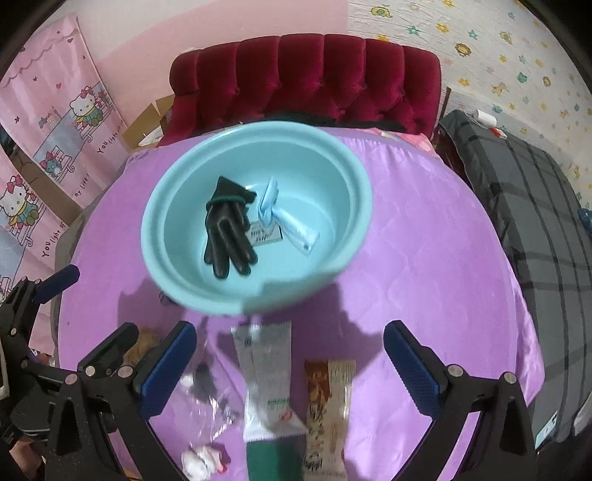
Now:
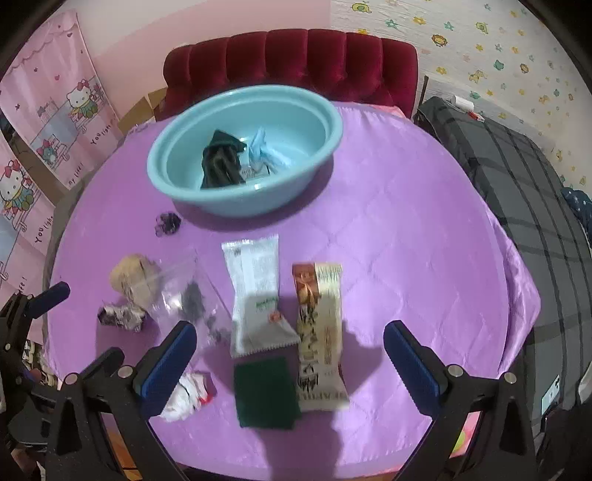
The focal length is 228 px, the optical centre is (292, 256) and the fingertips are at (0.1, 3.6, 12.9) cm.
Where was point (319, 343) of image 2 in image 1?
[326, 435]
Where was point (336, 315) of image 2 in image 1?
[344, 412]
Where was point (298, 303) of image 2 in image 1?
[308, 401]
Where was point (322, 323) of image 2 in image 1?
[330, 419]
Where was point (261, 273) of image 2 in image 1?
[272, 368]
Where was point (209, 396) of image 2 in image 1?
[224, 468]
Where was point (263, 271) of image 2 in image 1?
[275, 367]
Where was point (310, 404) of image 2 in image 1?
[313, 477]
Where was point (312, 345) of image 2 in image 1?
[319, 436]
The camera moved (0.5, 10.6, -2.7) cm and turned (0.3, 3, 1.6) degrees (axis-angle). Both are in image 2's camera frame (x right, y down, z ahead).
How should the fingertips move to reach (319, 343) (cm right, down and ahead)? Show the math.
Match in image 1: (326, 435)
Lens distortion: too large to triangulate
Depth by eye ≈ 21.4 cm
Right of the camera ≈ 2.7 cm
Down from the camera ≈ 8.7 cm
Offset = (right, down, depth) - fingertips = (2.7, 8.7, 21.4) - (0.1, 3.6, 12.9) = (2.6, 5.1, 8.5) cm
Between the fingers? no
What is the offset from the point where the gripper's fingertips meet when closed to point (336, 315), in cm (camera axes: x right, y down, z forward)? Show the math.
Match in image 1: (344, 412)
Lens distortion: too large to triangulate
Depth by eye ≈ 22.4 cm
Right of the camera ≈ 4.5 cm
Down from the camera ≈ 6.0 cm
Offset = (right, down, depth) - fingertips = (4.5, 6.0, 22.4) - (0.1, 3.6, 12.9) = (4.4, 2.4, 9.5) cm
Between the fingers? no
